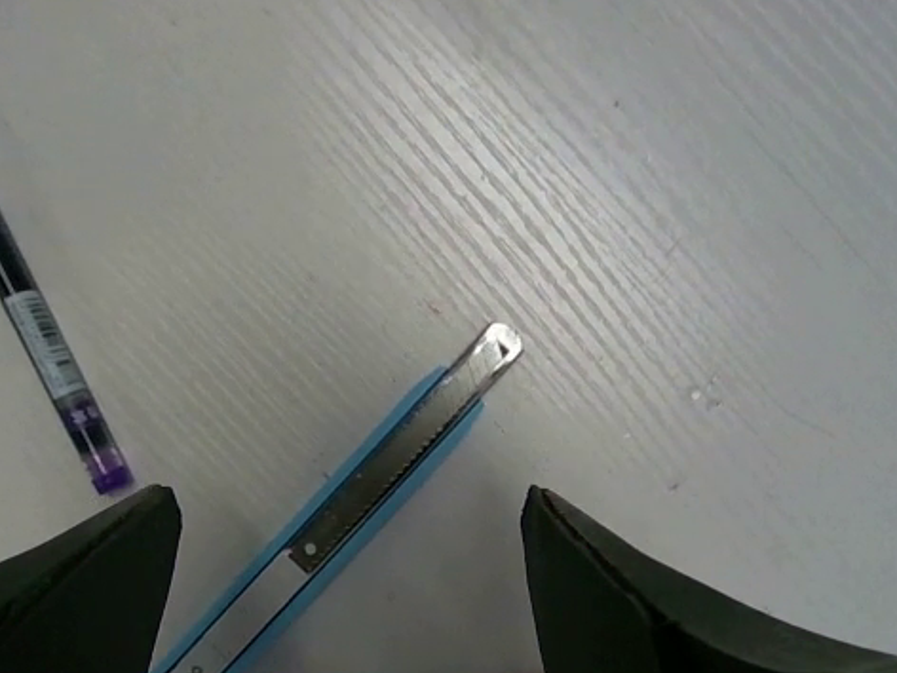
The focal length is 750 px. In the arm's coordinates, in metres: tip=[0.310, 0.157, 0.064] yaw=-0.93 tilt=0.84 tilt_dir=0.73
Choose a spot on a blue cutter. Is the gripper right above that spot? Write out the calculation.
Blue cutter: at (381, 455)
Going straight down, the gripper lands at: (374, 478)
Gap right in the image ≈ 0.002 m
Gap up in the image ≈ 0.006 m
Image right, in the arm's axes = (cos(yaw), sin(yaw)) = (cos(-0.93), sin(-0.93)) = (0.598, -0.802)
Image up, in the arm's axes = (-sin(yaw), cos(yaw)) = (0.802, 0.598)
Move = gap right × image right + gap up × image up = 0.002 × (0.598, -0.802) + 0.006 × (0.802, 0.598) = (0.006, 0.002) m
New position = tip + move = (0.310, 0.157) + (0.006, 0.002) = (0.316, 0.159) m
Distance to move = √(0.006² + 0.002²) = 0.006 m
Lined up (within 0.02 m)? 0.006 < 0.02, so yes
